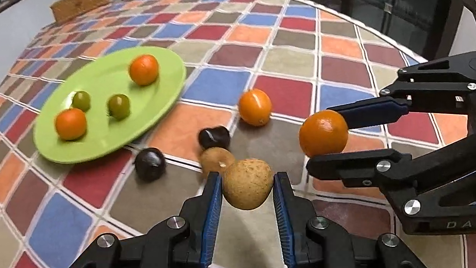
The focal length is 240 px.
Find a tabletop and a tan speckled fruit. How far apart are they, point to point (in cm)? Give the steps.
Tabletop: at (327, 57), depth: about 31.7 cm
Tan speckled fruit: at (248, 184), depth: about 11.3 cm
Offset in the image plane: about 16.5 cm
Depth offset = 31.7 - 11.3 = 20.4 cm
Total distance = sqrt(offset in the image plane^2 + depth offset^2) = sqrt(16.5^2 + 20.4^2) = 26.2 cm
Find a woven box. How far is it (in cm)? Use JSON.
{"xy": [80, 2], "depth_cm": 68.3}
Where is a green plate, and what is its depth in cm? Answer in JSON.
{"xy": [104, 80], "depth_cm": 29.6}
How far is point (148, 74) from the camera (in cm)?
26.5
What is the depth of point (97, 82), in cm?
29.3
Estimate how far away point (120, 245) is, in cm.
6.9
